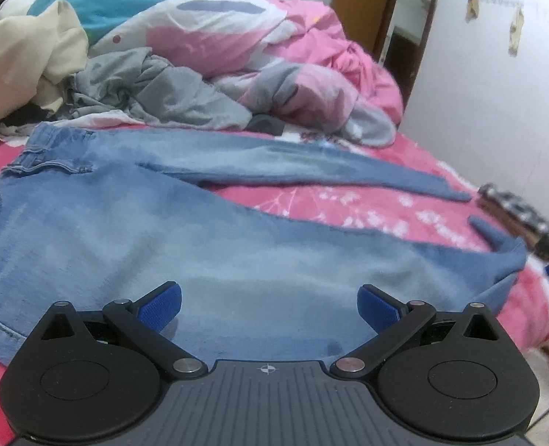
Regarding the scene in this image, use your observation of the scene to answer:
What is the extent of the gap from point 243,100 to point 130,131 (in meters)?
0.299

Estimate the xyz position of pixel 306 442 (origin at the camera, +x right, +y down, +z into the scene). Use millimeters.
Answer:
(6, 41, 39)

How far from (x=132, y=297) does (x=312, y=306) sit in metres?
0.123

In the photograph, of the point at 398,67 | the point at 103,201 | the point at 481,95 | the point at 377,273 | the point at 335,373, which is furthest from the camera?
the point at 398,67

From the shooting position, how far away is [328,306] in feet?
0.628

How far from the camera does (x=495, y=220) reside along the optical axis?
0.523 m

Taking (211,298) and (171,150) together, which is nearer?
(211,298)

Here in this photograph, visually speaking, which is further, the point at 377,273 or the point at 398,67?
the point at 398,67

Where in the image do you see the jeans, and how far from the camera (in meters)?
[202,244], 0.215 meters

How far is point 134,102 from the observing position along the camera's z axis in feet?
1.507

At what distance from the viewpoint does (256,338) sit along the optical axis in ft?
0.521

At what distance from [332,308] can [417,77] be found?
2310 millimetres

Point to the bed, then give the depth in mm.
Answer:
(371,214), 351 mm

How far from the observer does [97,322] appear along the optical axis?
7.8 centimetres

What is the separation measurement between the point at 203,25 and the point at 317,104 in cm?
32.2

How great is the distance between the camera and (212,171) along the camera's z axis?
0.336 metres

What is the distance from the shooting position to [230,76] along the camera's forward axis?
602 millimetres

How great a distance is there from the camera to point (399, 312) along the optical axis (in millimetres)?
99

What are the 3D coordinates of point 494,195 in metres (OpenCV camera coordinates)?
(0.545, -0.067, 0.519)
